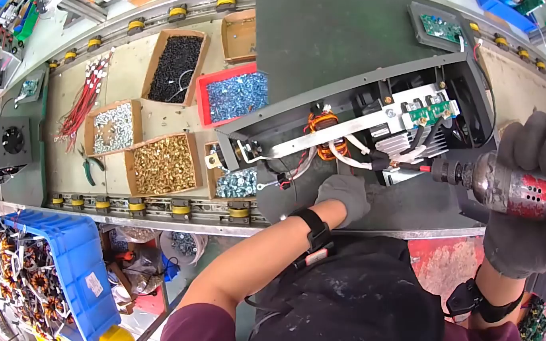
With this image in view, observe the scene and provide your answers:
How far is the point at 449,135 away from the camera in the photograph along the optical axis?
1.242ft

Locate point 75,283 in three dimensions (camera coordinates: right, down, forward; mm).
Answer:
(-561, 311, 471)

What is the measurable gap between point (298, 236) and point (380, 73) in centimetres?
24.6

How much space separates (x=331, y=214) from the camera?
1.109ft

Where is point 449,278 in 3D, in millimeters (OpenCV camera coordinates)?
(516, 291, 513)

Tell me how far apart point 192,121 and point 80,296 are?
2.029 ft

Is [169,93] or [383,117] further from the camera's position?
[169,93]

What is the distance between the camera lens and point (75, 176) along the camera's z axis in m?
0.715

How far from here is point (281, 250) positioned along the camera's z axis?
0.988 ft

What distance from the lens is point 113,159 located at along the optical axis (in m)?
0.669

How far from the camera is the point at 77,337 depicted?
1.569 ft

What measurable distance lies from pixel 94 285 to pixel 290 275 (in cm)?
65.5

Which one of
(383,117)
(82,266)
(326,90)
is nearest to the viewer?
(326,90)

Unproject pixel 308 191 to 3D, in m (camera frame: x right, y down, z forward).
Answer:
(0.076, 0.043, 0.515)

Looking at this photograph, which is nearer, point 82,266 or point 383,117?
point 383,117

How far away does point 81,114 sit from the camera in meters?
0.667

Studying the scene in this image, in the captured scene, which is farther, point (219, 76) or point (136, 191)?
point (136, 191)

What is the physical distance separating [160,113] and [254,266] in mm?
547

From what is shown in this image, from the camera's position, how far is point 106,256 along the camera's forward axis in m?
1.021

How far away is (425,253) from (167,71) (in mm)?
851

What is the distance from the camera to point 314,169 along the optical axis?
19.98 inches

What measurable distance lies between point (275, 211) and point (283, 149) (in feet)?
0.700

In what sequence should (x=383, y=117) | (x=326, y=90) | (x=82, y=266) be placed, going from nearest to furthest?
(x=326, y=90), (x=383, y=117), (x=82, y=266)
